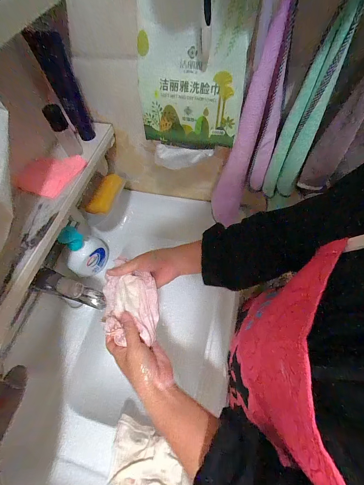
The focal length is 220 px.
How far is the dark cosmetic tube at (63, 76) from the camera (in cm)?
42.0
